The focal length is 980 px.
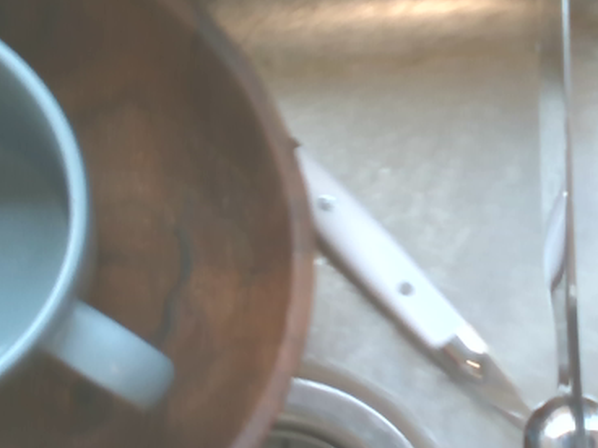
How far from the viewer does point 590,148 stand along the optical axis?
12.49 inches

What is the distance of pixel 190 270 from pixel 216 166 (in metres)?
0.033

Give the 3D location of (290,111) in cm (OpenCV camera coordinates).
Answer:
(-0.3, -3.5, 31.0)

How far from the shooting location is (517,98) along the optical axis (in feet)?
1.040

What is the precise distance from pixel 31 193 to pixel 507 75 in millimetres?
152

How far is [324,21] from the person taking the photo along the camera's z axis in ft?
1.012

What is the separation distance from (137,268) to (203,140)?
1.73 inches

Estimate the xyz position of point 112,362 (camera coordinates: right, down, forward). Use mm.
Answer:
(-42, 32, 226)

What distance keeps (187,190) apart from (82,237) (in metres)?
0.070

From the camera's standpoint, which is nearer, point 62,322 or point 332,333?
point 62,322

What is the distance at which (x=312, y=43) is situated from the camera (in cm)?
31.0

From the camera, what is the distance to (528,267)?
310 millimetres

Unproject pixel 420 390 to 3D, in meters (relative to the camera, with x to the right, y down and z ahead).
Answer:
(0.037, 0.051, 0.299)

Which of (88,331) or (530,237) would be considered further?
(530,237)

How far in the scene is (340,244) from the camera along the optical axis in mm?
303

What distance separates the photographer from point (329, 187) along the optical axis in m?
0.304

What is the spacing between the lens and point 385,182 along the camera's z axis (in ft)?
1.027

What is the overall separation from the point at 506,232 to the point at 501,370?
0.147 feet

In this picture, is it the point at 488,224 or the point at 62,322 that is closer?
the point at 62,322

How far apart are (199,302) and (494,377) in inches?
3.68

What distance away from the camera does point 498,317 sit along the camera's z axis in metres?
0.306
